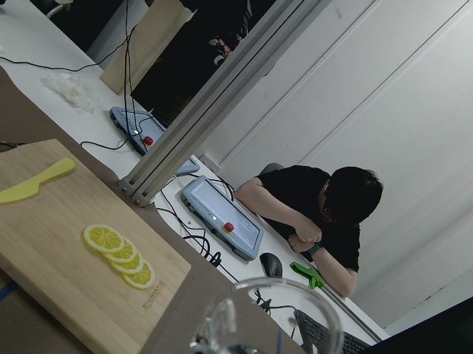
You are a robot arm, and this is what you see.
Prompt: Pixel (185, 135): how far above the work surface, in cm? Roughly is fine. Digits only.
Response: 17

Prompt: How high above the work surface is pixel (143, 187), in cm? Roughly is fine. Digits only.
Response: 4

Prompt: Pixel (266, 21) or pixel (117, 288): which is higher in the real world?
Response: pixel (266, 21)

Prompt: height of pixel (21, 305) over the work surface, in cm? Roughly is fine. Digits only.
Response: 0

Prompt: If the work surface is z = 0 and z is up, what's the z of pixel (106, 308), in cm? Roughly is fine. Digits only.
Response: 2

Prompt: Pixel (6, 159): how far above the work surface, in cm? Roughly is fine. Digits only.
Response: 2

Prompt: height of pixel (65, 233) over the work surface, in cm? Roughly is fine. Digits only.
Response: 2

